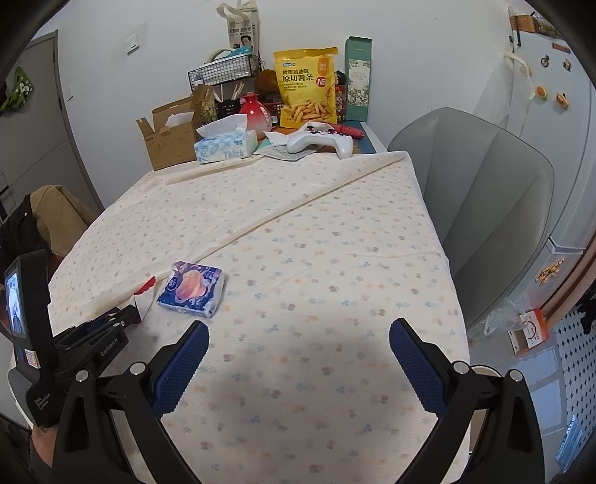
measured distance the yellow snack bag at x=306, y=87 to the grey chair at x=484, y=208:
60.9 cm
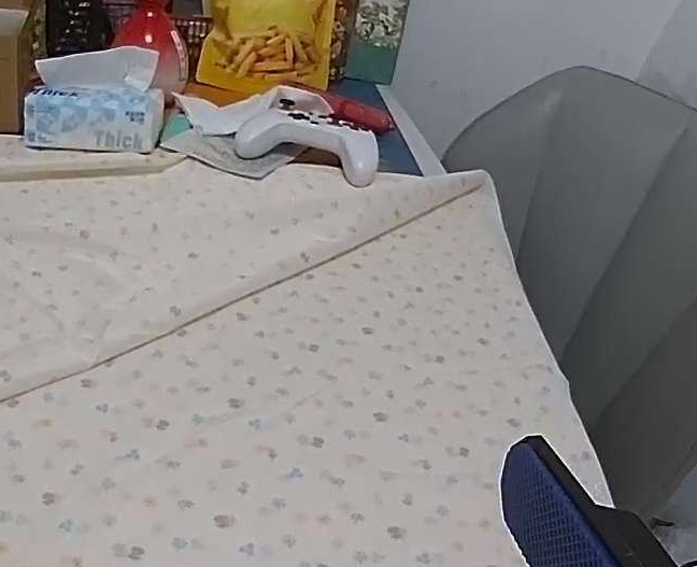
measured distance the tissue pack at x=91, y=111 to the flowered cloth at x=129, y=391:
35.8 cm
